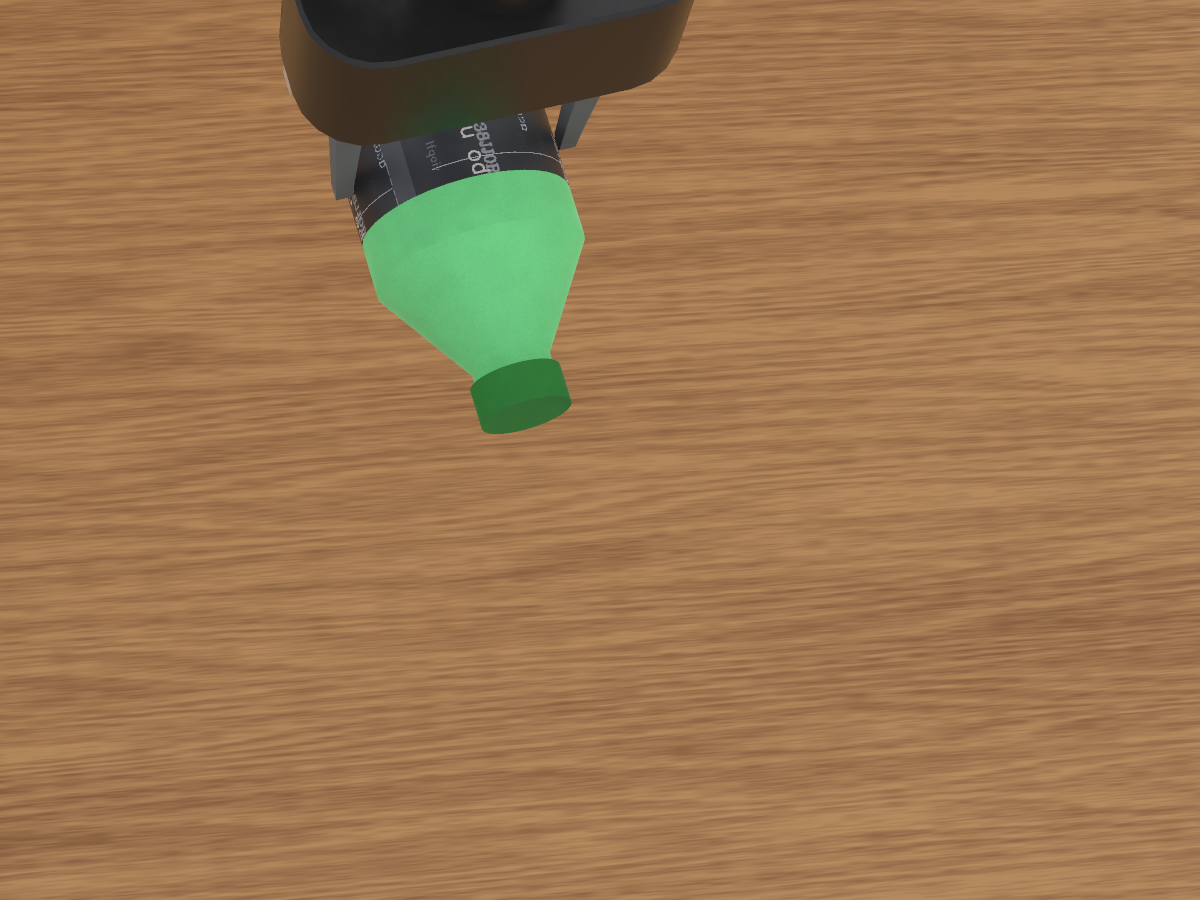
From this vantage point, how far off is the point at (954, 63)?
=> 78.2 inches.
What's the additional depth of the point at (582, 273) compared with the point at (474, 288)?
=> 35.6 inches.
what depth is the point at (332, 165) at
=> 39.6 inches.
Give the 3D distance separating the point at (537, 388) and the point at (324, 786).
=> 32.4 inches.
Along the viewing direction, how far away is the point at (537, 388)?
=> 39.6 inches.
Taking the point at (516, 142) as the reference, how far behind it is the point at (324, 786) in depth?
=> 30.6 inches.
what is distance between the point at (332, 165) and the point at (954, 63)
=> 40.8 inches.
